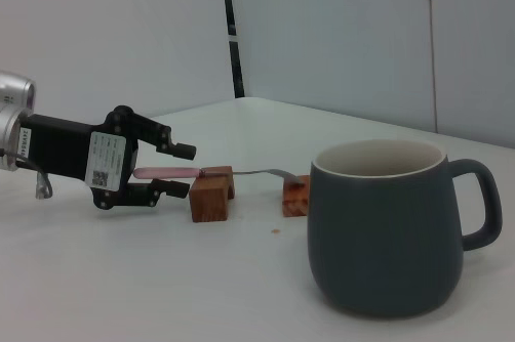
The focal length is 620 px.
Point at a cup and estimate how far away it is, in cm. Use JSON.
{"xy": [388, 243], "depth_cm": 34.9}
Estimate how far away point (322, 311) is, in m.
0.377
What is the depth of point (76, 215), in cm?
57.4
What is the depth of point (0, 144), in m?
0.532
